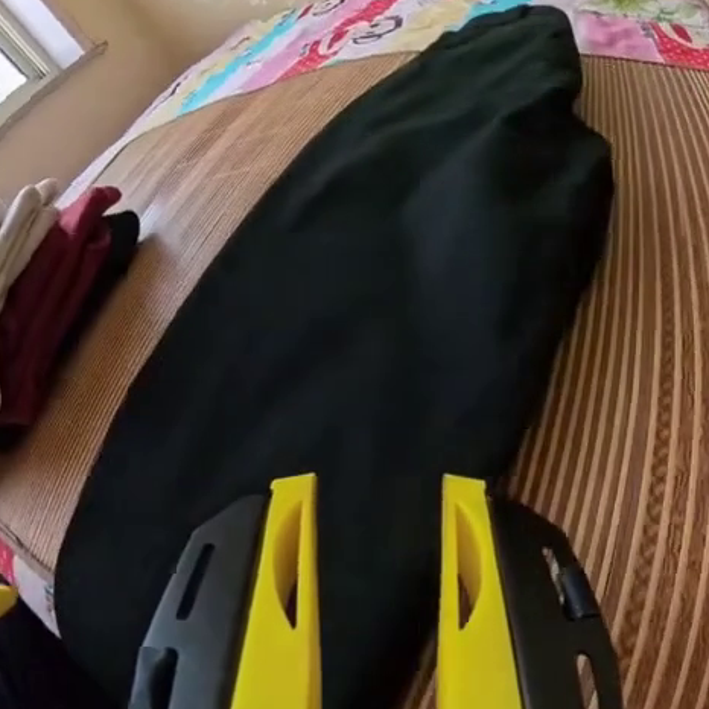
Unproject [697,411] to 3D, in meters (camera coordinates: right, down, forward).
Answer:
(0.215, 0.020, 0.219)

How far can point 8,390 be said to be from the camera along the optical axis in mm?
470

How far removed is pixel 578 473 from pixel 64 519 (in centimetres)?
45.7

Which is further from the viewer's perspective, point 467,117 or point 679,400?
point 467,117

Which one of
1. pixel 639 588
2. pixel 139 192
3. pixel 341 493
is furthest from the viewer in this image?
pixel 139 192

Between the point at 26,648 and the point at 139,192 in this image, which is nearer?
the point at 26,648

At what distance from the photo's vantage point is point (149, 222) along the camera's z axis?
0.658 m

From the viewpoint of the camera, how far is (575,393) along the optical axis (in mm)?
256

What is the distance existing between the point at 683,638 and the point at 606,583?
55 millimetres

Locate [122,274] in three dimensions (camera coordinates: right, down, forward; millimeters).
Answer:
(-335, -135, 595)

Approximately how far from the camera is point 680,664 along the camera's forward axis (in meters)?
0.140

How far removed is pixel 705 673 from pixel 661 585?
0.185 feet

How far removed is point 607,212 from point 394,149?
22.6 centimetres

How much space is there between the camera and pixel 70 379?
0.498m

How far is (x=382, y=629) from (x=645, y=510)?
0.545 ft

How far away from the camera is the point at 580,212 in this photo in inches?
11.84

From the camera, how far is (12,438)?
1.632ft

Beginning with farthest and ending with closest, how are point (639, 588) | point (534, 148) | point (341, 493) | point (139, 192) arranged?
point (139, 192), point (534, 148), point (341, 493), point (639, 588)

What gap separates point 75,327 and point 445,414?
0.564m

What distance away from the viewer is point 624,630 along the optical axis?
0.162 metres

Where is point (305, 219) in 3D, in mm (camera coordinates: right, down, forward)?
(-49, -135, 430)

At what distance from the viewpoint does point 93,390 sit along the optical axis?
1.495 ft

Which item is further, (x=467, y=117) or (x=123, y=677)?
(x=467, y=117)
